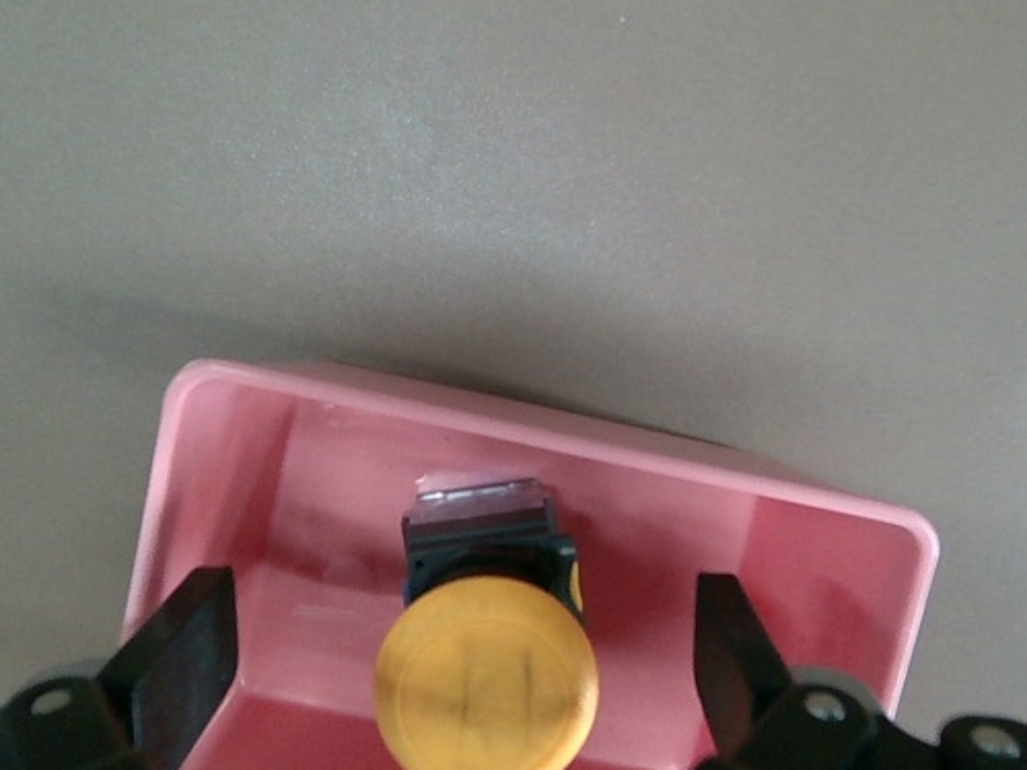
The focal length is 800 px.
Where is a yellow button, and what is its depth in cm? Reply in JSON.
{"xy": [486, 672], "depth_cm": 13.3}
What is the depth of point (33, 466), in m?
0.209
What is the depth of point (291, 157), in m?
0.207
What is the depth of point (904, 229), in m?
0.217
